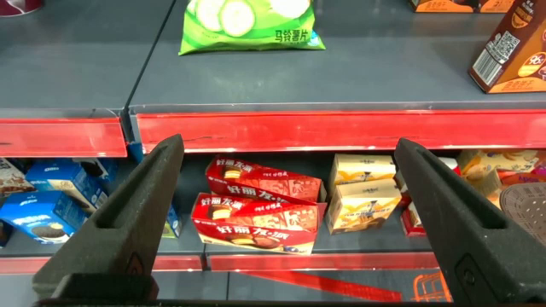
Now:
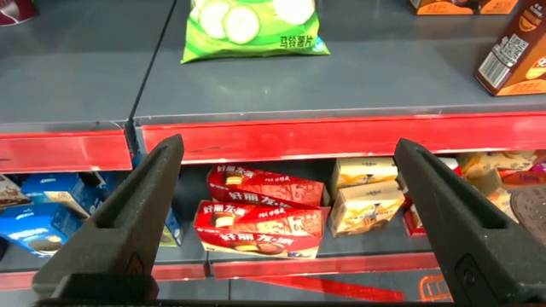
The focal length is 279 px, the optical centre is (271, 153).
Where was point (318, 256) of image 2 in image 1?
[314, 251]
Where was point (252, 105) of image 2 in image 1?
[244, 97]
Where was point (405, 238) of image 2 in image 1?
[403, 236]
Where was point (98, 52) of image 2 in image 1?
[99, 43]
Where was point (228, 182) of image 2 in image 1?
[226, 176]
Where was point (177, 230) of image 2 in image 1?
[176, 222]
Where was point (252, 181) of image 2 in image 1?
[250, 175]
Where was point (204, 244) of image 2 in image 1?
[201, 236]
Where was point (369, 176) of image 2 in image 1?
[367, 174]
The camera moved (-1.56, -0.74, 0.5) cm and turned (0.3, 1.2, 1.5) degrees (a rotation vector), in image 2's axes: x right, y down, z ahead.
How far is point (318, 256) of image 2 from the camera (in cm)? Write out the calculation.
Same point in image 1: (314, 251)
Lens distortion: small
With the camera's turn undone = (314, 251) rotated by (-0.3, -1.2, -1.5) degrees = (311, 251)
Disparity in x = 311 - 318 = -7 px, too small to triangulate
Estimated depth ≈ 58.5 cm
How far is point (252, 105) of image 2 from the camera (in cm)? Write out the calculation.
Same point in image 1: (244, 97)
Lens distortion: small
With the camera's turn undone = (244, 97) rotated by (-0.3, -1.2, -1.5) degrees = (237, 99)
Disparity in x = 237 - 252 = -15 px
Pixels from centre = 237 - 271 = -34 px
Depth = (focal length * move right - pixels from centre * move ahead) / disparity = (279 * (-1.56) - (-34) * 0.5) / (-15) = (-435.24 - (-17)) / (-15) = -418.24 / (-15) = 27.9 cm
